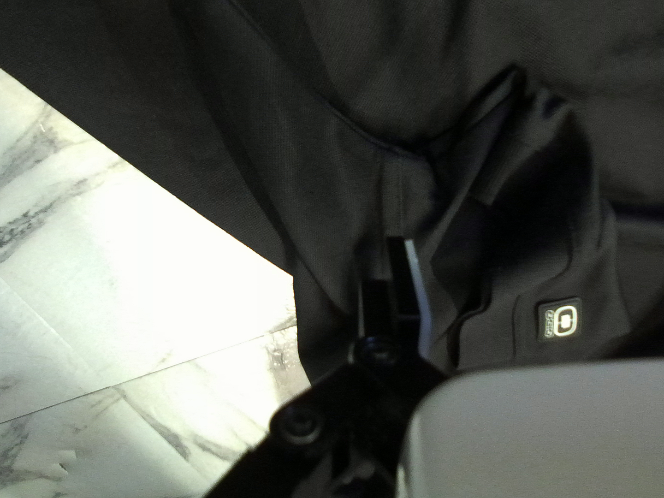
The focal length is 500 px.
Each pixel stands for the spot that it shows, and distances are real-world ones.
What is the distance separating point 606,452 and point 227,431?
0.276 metres

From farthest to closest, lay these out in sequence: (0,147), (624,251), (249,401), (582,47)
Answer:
1. (249,401)
2. (624,251)
3. (0,147)
4. (582,47)

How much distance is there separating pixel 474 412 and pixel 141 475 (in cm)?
32.1

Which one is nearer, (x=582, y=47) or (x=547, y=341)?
(x=582, y=47)

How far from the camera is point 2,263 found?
0.759 ft

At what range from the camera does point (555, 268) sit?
0.614ft

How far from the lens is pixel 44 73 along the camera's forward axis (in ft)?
0.599

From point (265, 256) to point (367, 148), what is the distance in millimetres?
69

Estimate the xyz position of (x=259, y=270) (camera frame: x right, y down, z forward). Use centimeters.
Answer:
(-3.5, 1.1, 24.0)

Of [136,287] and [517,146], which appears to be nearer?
[517,146]

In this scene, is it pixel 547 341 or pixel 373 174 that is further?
pixel 547 341

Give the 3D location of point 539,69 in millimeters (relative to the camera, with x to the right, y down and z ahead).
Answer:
(77, -67, 185)

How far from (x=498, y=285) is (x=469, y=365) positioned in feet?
0.202

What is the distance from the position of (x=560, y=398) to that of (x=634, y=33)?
0.166m

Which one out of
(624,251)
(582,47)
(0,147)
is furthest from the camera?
(624,251)

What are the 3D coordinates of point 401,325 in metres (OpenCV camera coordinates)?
(0.015, 0.016, 0.106)

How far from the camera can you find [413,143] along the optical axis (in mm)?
201

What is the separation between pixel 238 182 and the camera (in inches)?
8.11

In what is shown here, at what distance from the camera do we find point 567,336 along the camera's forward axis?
0.246 meters

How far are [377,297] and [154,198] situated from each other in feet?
0.430

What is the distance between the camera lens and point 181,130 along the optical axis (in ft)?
0.641

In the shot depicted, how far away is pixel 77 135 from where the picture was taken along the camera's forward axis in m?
0.200

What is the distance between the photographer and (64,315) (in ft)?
0.818
